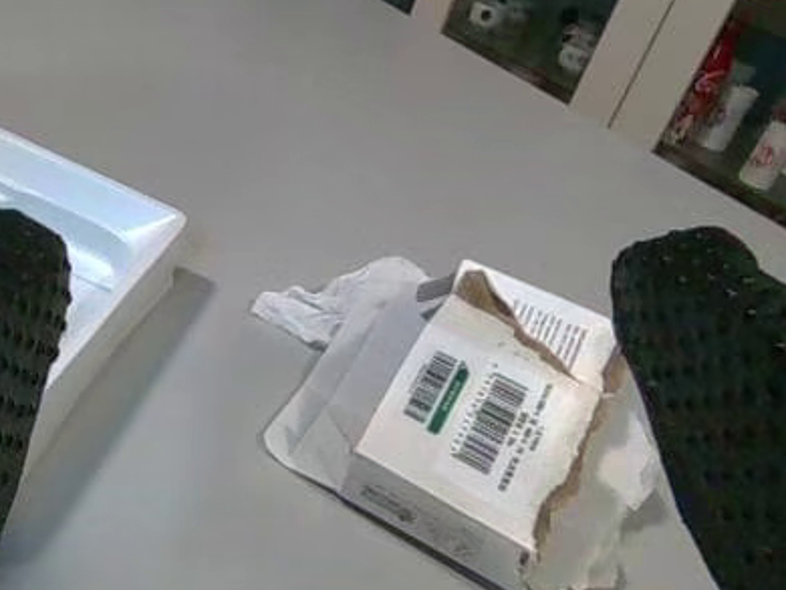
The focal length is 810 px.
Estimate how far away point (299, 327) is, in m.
0.33
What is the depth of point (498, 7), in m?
1.21
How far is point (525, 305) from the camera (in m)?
0.29
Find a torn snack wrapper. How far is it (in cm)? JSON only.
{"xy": [464, 415], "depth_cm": 24.7}
